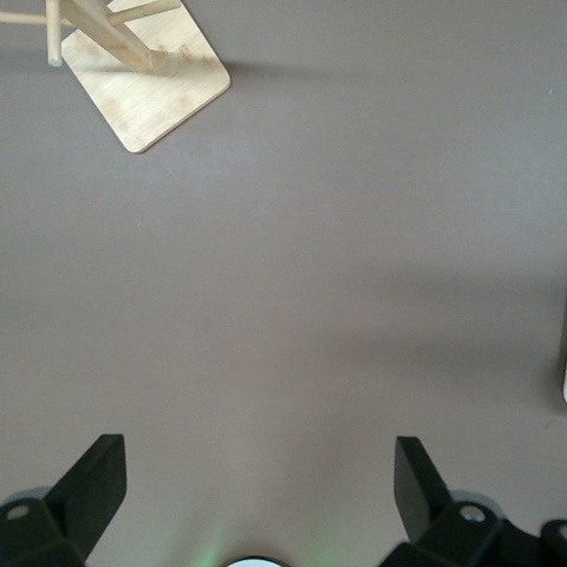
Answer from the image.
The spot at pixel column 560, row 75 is 0.0 centimeters above the table.
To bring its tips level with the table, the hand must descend 45.4 centimeters.
